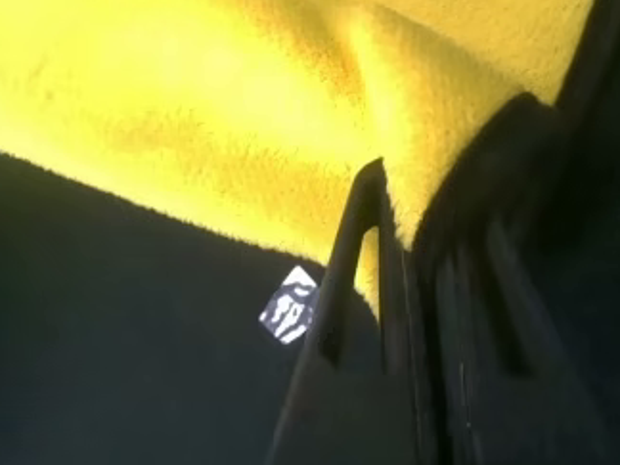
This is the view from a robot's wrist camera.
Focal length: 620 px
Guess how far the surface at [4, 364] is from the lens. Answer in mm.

313 mm

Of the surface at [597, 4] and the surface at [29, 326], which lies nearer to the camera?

The surface at [597, 4]

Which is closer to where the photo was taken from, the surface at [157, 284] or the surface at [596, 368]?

The surface at [596, 368]

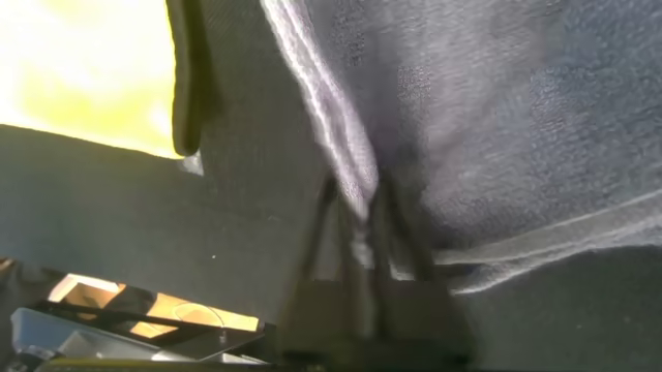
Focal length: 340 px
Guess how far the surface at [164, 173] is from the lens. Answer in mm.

225 mm

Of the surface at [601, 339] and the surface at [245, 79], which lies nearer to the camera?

The surface at [245, 79]

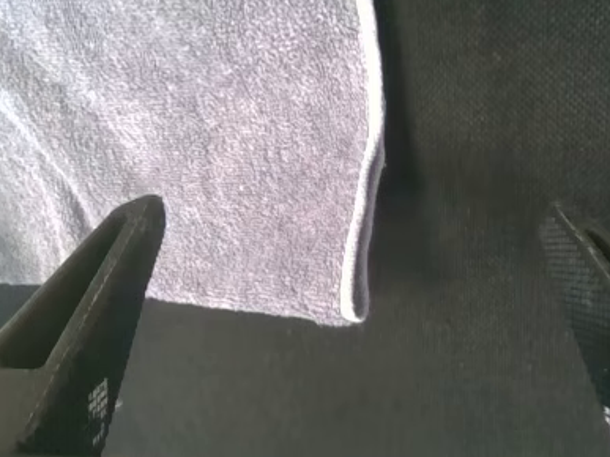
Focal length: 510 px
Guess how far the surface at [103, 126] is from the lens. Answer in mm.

232 mm

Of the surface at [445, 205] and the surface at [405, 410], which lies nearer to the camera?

The surface at [445, 205]

